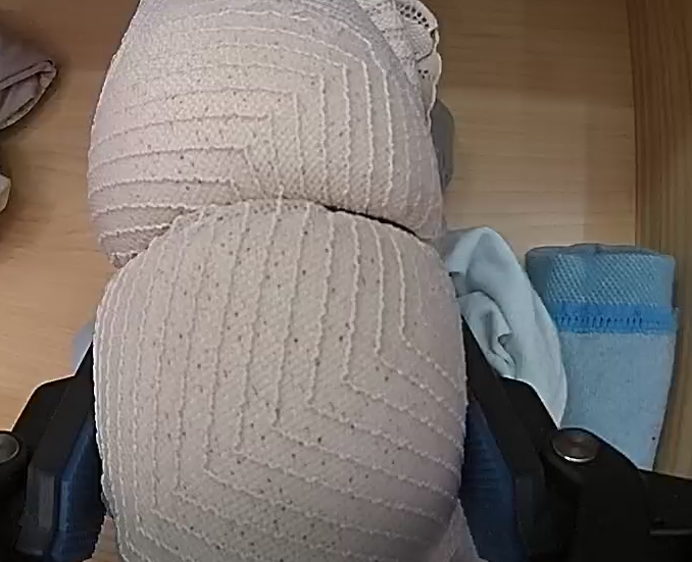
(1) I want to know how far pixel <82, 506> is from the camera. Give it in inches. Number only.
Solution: 3.0
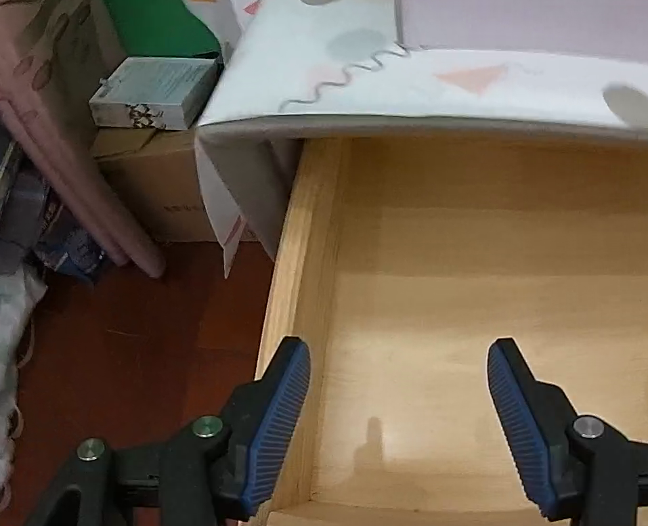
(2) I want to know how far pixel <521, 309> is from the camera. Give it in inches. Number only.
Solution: 9.7
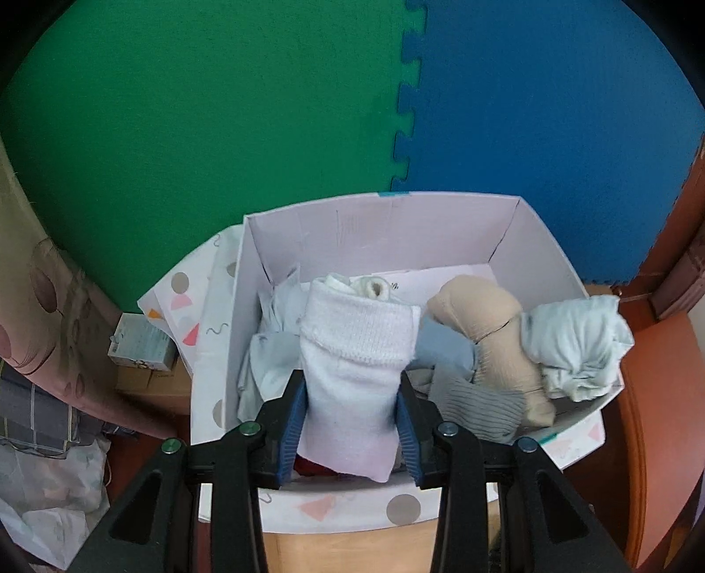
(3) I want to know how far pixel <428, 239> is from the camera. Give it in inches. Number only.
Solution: 11.2
